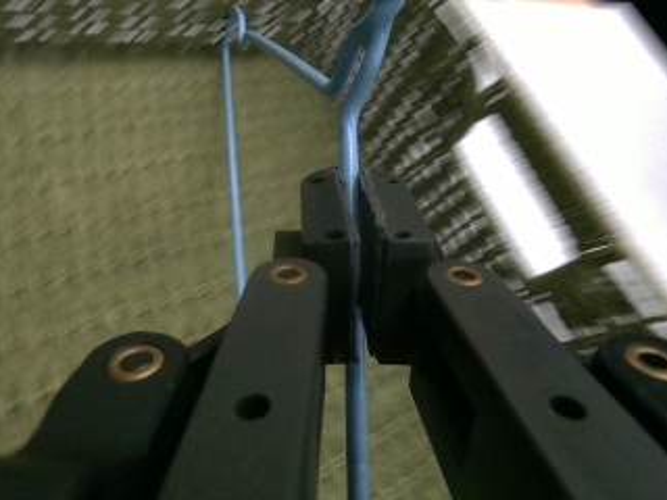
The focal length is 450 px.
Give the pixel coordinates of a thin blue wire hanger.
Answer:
[355,126]

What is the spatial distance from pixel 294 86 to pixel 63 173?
15.7cm

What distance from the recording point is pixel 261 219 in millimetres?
246

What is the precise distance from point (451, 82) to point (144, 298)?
0.592ft

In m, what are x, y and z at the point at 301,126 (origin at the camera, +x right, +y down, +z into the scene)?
(-0.021, -0.080, 0.290)

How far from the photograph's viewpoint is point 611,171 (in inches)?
17.51

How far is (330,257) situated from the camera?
0.084m

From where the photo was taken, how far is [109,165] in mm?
222

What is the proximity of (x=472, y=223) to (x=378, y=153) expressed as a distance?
81 millimetres

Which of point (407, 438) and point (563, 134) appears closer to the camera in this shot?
point (407, 438)

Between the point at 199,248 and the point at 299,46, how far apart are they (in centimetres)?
17.8

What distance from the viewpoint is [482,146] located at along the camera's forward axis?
1.220 ft

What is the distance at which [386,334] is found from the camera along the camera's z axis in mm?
84

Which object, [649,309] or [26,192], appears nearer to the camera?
[649,309]

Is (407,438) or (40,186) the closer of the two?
(40,186)

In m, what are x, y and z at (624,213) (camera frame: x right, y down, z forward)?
(0.267, -0.034, 0.419)

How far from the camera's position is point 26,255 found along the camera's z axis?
18.7 cm

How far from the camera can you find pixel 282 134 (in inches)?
11.02
